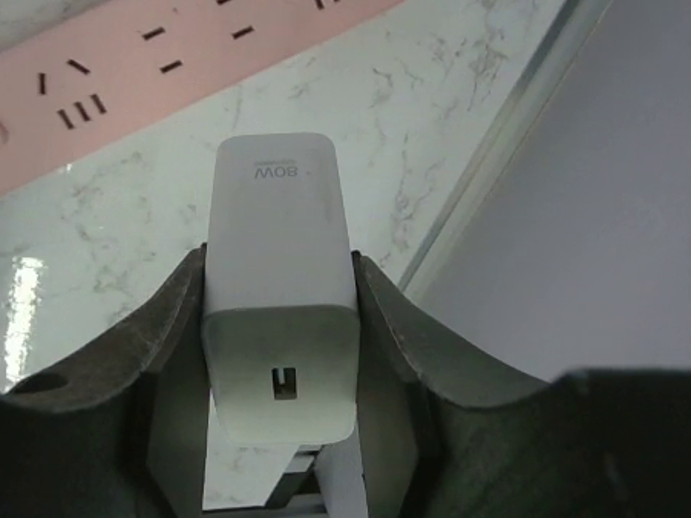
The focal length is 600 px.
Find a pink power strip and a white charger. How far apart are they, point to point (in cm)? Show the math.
Pink power strip: at (37, 106), depth ≈ 20.8 cm
White charger: at (282, 311), depth ≈ 11.4 cm
Difference across the image ≈ 10.1 cm
Depth difference = 20.8 − 11.4 = 9.4 cm
Straight-line distance = √(difference across the image² + depth difference²) = √(10.1² + 9.4²) = 13.8 cm
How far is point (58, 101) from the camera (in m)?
0.209
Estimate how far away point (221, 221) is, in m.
0.130
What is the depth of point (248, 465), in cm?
43.3
